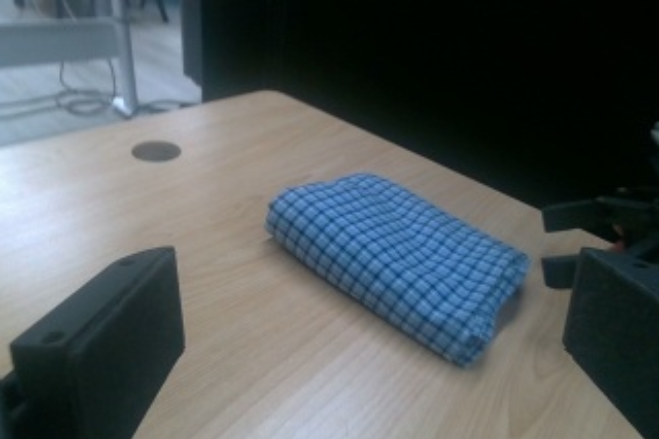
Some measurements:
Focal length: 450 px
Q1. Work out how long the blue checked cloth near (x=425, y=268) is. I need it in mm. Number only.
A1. 182

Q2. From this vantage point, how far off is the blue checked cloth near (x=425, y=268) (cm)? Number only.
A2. 32.8

